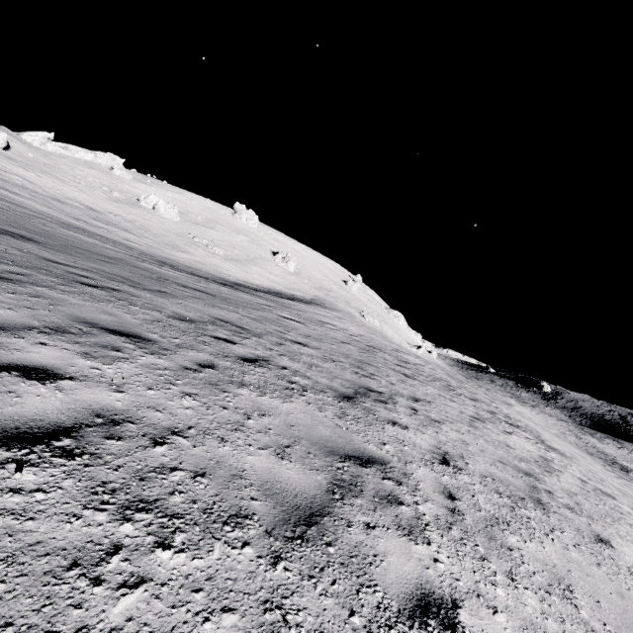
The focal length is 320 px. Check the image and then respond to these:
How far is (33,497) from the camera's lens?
1933 millimetres

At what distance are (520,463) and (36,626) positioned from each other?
10056 mm

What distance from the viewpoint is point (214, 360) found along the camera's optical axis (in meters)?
5.58

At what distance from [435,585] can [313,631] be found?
137cm

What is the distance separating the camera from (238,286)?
28.4 meters

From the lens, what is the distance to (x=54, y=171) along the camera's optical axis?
4669cm

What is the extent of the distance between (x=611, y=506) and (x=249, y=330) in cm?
1191

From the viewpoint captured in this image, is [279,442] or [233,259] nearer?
[279,442]

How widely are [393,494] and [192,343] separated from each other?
13.9 feet

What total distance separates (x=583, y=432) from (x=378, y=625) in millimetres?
73801

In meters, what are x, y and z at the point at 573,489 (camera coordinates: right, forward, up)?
(7.17, 8.84, -4.82)

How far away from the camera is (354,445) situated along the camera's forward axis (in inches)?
183

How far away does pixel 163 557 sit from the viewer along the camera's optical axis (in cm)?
192

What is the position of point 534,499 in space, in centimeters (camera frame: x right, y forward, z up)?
(422, 612, -355)

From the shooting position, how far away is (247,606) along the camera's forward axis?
1854 mm

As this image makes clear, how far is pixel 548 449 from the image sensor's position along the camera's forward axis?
1419 cm

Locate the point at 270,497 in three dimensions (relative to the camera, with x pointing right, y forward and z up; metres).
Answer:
(-0.41, 2.85, -1.62)

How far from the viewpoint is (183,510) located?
7.57ft

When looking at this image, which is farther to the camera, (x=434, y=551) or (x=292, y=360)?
(x=292, y=360)

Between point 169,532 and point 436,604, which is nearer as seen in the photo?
point 169,532

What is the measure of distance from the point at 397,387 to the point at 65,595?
383 inches

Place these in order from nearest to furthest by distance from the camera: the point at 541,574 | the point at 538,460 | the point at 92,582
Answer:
the point at 92,582, the point at 541,574, the point at 538,460

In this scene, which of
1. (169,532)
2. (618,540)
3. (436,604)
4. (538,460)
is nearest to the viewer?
(169,532)
